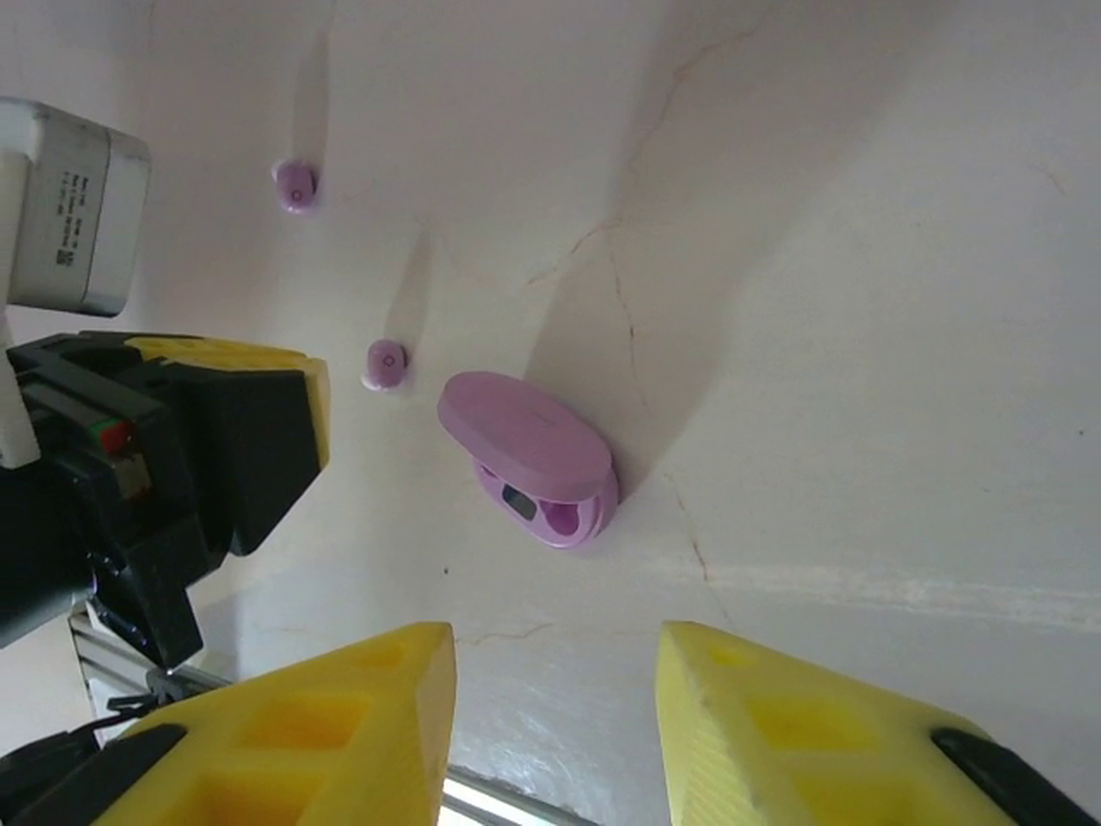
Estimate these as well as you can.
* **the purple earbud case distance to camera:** 7.6in
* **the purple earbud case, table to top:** 2.1in
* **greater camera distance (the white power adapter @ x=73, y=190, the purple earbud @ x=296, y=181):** The purple earbud
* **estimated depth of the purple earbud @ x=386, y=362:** 11.2in
